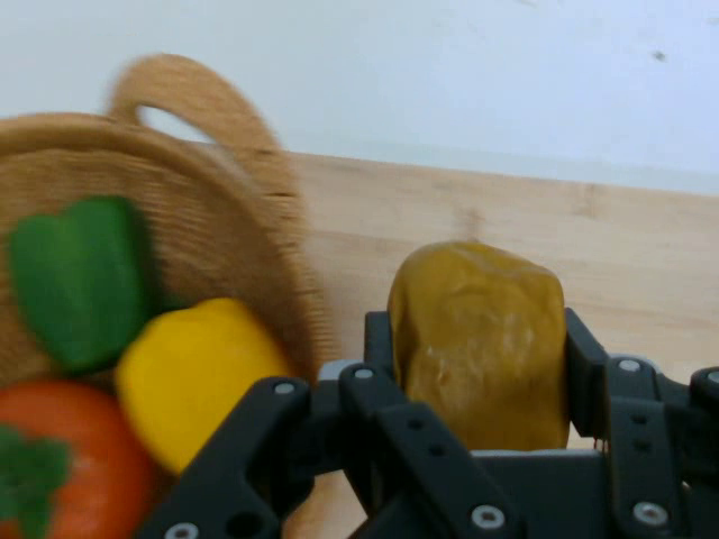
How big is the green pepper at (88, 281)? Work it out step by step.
Actual span ≈ 7.3 cm
Edges: (59, 212), (119, 354)
Apparent span = sqrt((119 - 59)^2 + (354 - 212)^2) = 154 px
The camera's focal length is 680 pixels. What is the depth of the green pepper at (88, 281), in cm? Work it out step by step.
Depth = focal length * actual span / apparent span = 680 * 7.3 / 154 = 32.2 cm
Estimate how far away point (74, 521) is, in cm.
29.1
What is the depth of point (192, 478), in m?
0.112
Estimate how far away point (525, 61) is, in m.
0.421
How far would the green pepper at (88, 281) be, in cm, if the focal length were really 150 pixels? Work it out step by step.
Depth = focal length * actual span / apparent span = 150 * 7.3 / 154 = 7.1 cm
